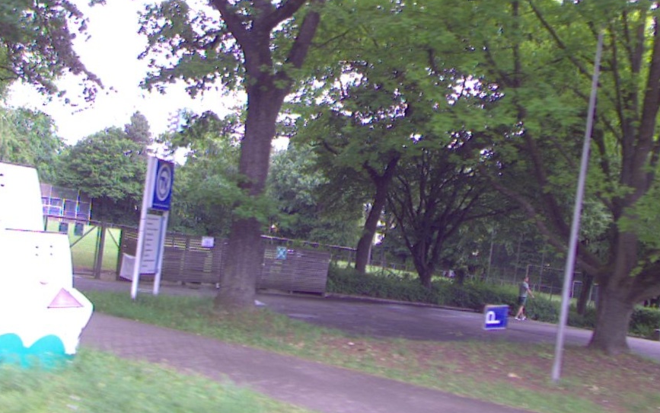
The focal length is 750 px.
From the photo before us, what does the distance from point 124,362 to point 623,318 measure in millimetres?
11848

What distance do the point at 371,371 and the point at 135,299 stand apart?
19.5 ft

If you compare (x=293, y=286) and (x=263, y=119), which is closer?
(x=263, y=119)

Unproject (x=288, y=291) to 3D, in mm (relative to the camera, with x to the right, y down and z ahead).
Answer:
(-1557, 3036, 27650)

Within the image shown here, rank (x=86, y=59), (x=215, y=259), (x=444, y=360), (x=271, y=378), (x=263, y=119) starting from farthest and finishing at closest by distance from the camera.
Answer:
(x=86, y=59) → (x=215, y=259) → (x=263, y=119) → (x=444, y=360) → (x=271, y=378)

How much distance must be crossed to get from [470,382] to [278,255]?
51.1 feet

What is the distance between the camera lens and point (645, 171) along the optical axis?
15.3m

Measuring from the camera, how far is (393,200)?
33956mm

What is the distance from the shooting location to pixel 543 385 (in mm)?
11831

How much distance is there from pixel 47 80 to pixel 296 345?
1938 centimetres

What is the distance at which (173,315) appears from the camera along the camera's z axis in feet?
46.6

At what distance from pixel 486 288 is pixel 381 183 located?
26.8ft

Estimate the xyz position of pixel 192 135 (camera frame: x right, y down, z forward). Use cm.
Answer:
(-411, -204, 2270)

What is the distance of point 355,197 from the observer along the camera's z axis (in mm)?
32465

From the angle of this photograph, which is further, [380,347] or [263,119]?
[263,119]

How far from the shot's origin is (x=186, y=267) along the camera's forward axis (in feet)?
79.2

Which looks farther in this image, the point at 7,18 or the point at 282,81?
the point at 282,81

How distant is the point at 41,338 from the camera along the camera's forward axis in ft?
22.2

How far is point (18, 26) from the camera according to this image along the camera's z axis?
9.44 metres

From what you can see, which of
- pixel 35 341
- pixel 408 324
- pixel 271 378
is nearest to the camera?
pixel 35 341

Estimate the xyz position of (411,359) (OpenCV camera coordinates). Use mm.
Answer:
(1381, 2504, 12635)

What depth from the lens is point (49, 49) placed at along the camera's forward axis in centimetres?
2298

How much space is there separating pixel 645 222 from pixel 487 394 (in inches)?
241
